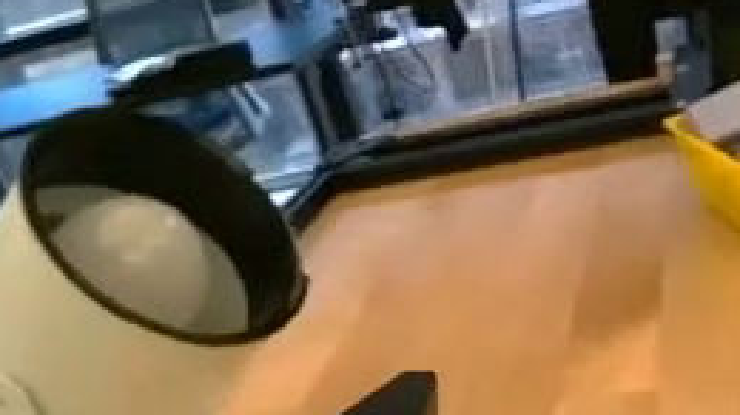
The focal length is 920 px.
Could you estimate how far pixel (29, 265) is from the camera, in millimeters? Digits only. 314
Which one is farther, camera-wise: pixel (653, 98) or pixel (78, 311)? pixel (653, 98)
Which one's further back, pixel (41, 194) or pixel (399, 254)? pixel (399, 254)
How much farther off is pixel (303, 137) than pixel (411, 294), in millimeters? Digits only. 3050
